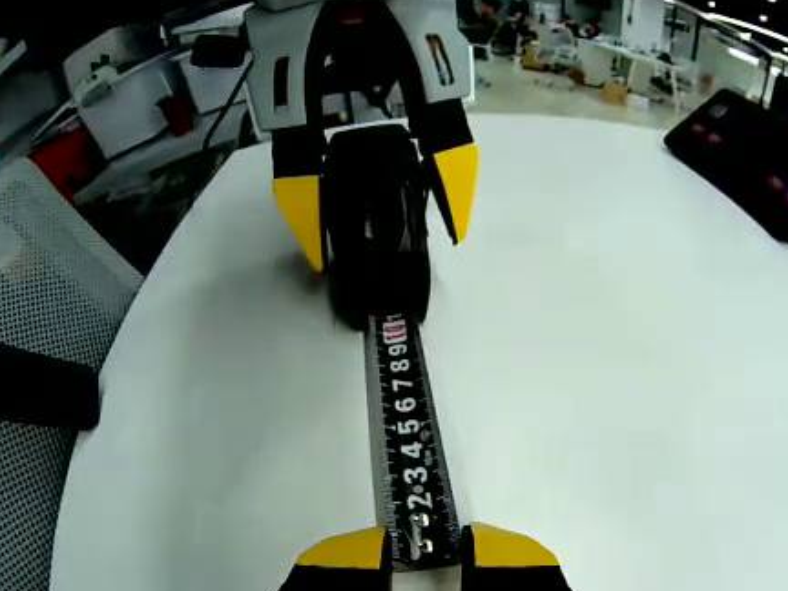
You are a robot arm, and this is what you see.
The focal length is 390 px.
The black tape measure is roughly 1 inch across.
The black tape measure is at a depth of 5 inches.
